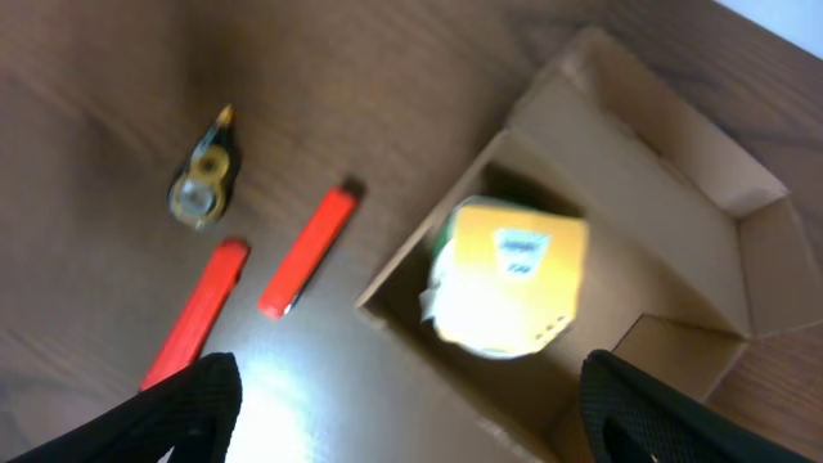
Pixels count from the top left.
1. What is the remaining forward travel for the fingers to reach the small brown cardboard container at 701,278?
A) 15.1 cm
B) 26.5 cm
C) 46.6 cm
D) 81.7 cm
A
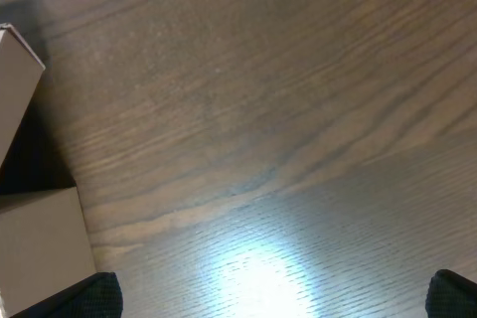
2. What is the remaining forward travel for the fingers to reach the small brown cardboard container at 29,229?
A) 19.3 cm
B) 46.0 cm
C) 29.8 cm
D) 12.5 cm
D
